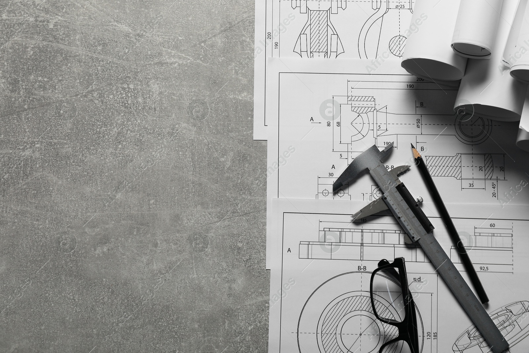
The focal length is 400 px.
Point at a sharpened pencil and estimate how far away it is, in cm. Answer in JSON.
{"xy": [449, 225], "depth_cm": 39.5}
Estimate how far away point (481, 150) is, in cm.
40.3
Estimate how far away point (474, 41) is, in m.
0.335
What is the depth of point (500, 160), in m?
0.402
